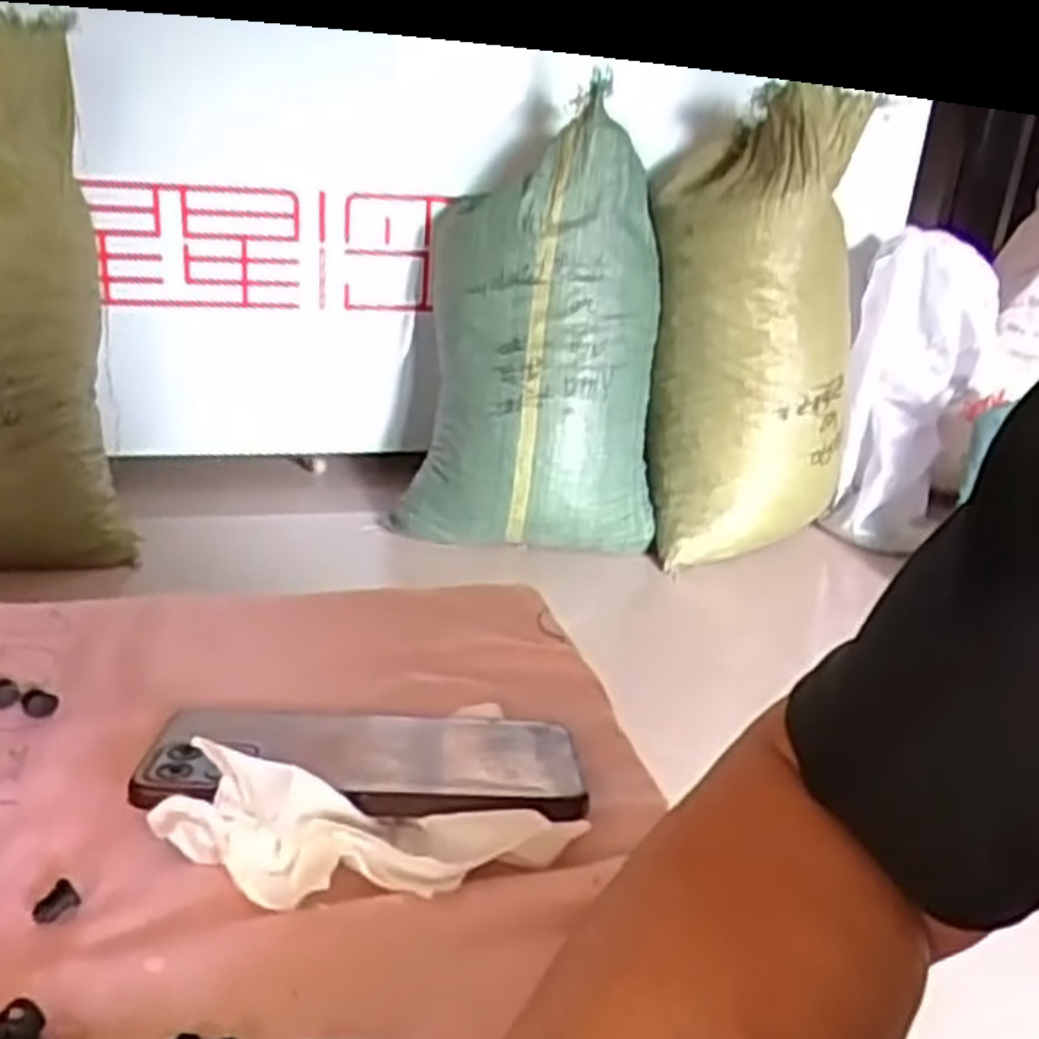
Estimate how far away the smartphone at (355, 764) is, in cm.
40.0
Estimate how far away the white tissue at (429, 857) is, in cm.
34.8
